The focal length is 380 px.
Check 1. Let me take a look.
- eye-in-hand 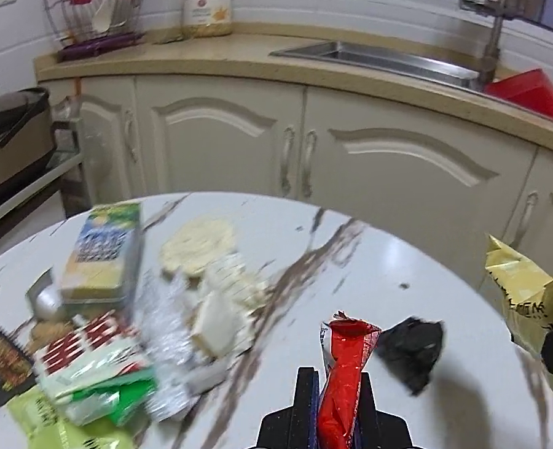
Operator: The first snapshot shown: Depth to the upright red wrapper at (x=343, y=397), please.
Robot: 99 mm
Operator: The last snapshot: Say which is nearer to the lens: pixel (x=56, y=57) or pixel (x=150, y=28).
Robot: Pixel (x=56, y=57)
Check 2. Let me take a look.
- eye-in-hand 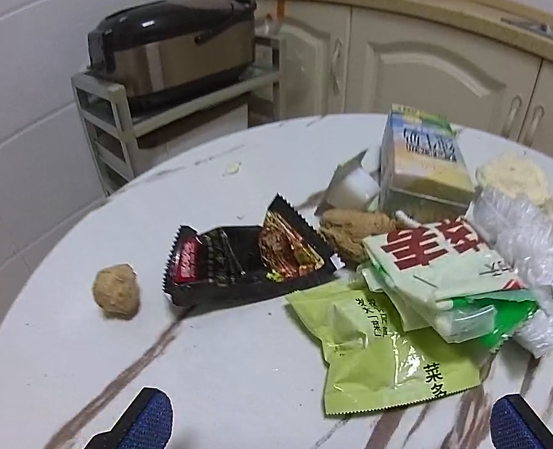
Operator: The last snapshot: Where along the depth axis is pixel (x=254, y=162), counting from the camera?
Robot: 355 mm
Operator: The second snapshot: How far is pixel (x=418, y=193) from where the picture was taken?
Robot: 253 mm
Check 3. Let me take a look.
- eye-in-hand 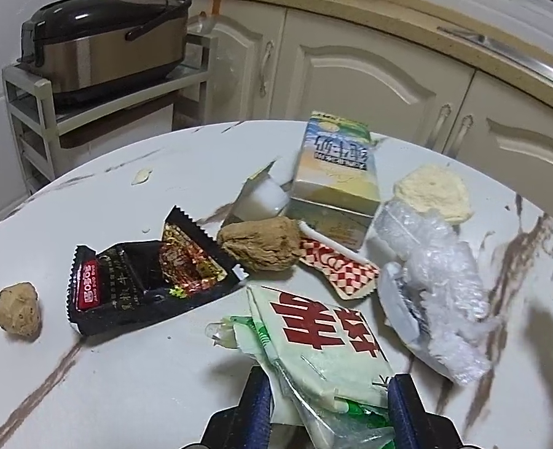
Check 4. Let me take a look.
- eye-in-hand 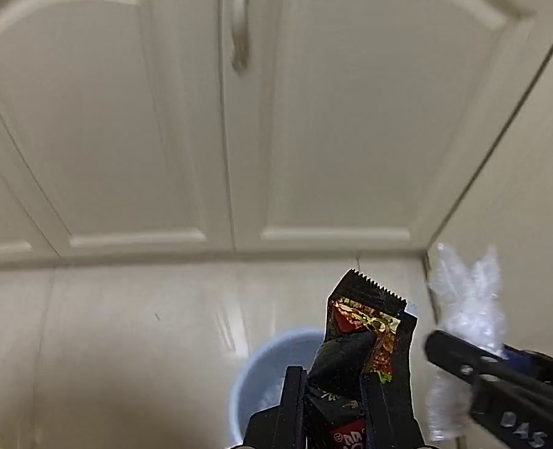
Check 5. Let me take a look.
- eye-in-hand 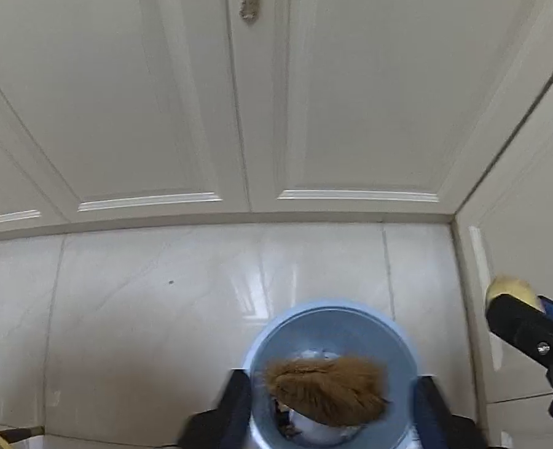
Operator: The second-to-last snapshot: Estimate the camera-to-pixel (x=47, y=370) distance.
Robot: 753 mm
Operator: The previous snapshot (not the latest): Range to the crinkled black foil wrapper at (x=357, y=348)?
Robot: 131 mm
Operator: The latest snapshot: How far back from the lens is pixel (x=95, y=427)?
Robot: 623 mm
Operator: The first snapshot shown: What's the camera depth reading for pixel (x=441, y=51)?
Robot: 1098 mm
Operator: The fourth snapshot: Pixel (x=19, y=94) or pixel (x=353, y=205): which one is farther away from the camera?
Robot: Pixel (x=353, y=205)
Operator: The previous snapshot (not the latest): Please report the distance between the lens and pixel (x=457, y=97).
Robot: 493 mm
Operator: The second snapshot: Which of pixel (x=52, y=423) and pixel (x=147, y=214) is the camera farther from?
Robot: Pixel (x=147, y=214)
